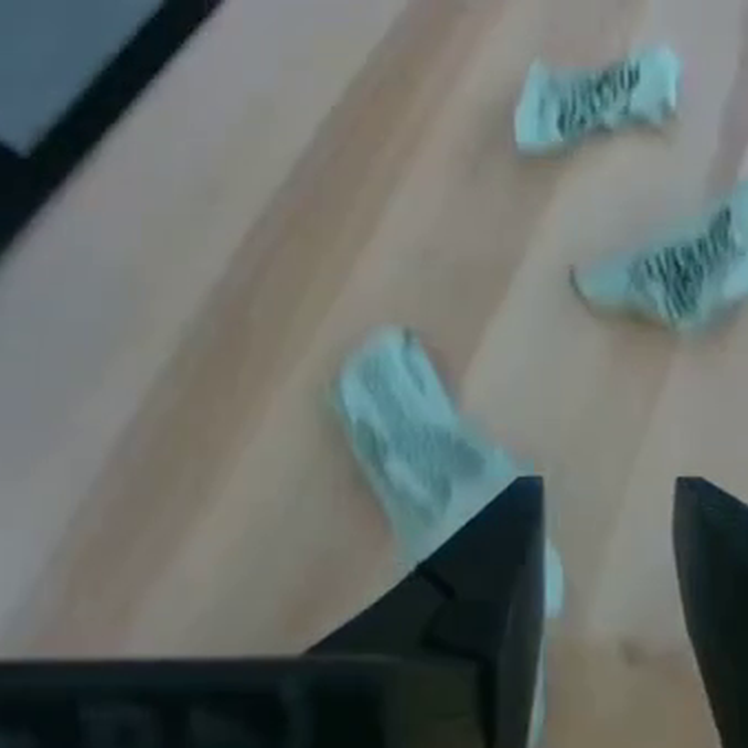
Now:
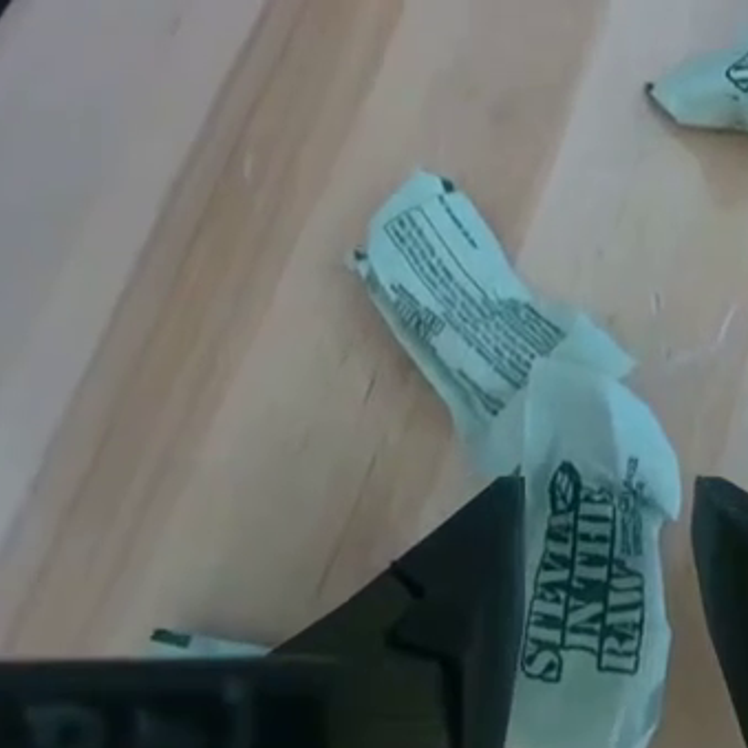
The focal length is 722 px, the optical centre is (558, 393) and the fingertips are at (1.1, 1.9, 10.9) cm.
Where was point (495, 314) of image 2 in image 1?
[432, 444]
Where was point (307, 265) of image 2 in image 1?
[295, 393]
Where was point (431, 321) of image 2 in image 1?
[383, 445]
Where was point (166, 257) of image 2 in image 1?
[185, 374]
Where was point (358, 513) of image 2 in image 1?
[310, 595]
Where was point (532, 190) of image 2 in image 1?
[476, 347]
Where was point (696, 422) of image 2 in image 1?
[580, 539]
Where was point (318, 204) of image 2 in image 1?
[310, 343]
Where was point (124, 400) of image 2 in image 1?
[136, 489]
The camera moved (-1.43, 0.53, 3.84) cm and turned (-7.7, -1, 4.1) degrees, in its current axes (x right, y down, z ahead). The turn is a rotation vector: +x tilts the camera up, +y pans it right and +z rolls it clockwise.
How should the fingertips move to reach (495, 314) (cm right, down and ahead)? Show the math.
Same point in image 1: (432, 444)
Lens distortion: small
Without the rotation = (432, 444) rotated by (7.7, 1, -4.1) degrees = (446, 355)
Disparity in x = 446 - 495 = -49 px
Pixels from centre = 446 - 558 = -112 px
Depth = (focal length · move right - pixels from centre · move ahead) / disparity = (722 · (-1.43) - (-112) · 3.84) / (-49) = (-1032.46 - (-430.08)) / (-49) = -602.38 / (-49) = 12.3 cm
Right of the camera = (x - centre x) · depth / focal length = (495 - 558) · 12.3 / 722 = -1.1 cm
Down from the camera = (y - centre y) · depth / focal length = (314 - 393) · 12.3 / 722 = -1.3 cm
From the fingertips = (right, down, depth) - fingertips = (-1.1, -1.3, 12.3) - (1.1, 1.9, 10.9) = (-2.2, -3.2, 1.4) cm
Is that point where the fingertips would close? no
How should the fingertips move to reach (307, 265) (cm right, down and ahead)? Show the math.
Same point in image 1: (295, 393)
Lens distortion: small
Without the rotation = (295, 393) rotated by (7.7, 1, -4.1) degrees = (305, 314)
Disparity in y = 314 - 265 = 49 px
Pixels from centre = 314 - 393 = -79 px
Depth = (focal length · move down - pixels from centre · move ahead) / disparity = (722 · 0.53 - (-79) · 3.84) / 49 = (382.66 - (-303.36)) / 49 = 686.02 / 49 = 14.0 cm
Right of the camera = (x - centre x) · depth / focal length = (307 - 558) · 14.0 / 722 = -4.9 cm
Down from the camera = (y - centre y) · depth / focal length = (265 - 393) · 14.0 / 722 = -2.5 cm
From the fingertips = (right, down, depth) - fingertips = (-4.9, -2.5, 14.0) - (1.1, 1.9, 10.9) = (-6.0, -4.4, 3.1) cm
Is that point where the fingertips would close? no
